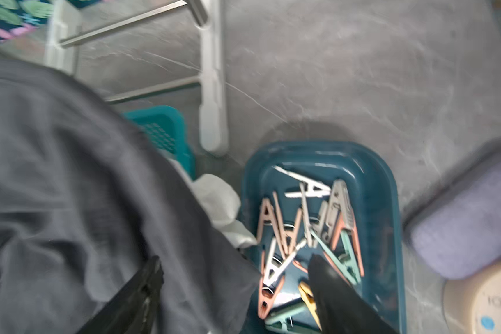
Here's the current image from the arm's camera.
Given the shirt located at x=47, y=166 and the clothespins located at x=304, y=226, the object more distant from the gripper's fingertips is the clothespins.
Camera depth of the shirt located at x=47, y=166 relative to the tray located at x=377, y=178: closer.
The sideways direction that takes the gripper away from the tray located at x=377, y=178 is left.
